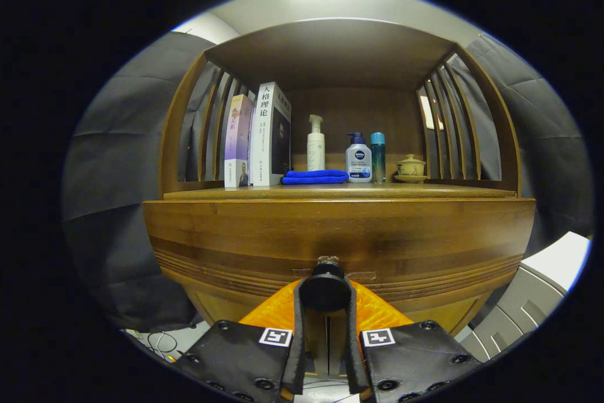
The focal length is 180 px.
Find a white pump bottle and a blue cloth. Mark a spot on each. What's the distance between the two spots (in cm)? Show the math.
White pump bottle: pixel (316, 137), depth ≈ 41.5 cm
Blue cloth: pixel (328, 175), depth ≈ 37.7 cm
Gap in the image plane ≈ 12.1 cm
Depth gap = 41.5 - 37.7 = 3.8 cm
Distance = √(gap in the image plane² + depth gap²) = √(12.1² + 3.8²) = 12.7 cm
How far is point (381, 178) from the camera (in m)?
0.430
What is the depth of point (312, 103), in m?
0.496
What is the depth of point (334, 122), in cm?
50.3
